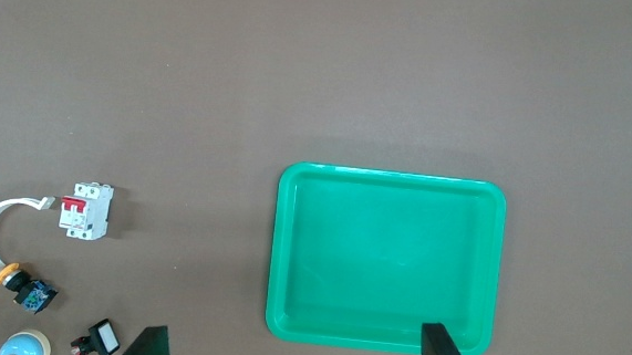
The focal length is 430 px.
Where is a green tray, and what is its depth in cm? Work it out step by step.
Location: (381, 252)
Opposite edges: (272, 249), (498, 273)
Apparent size = √((498 − 272)² + (273 − 249)²) = 227 px
Actual size ≈ 33.5 cm
Depth = focal length × actual size ÷ apparent size = 430 × 33.5 ÷ 227 = 63.5 cm
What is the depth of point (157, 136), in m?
0.65
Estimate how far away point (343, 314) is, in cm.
65.1
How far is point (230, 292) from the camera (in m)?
0.65
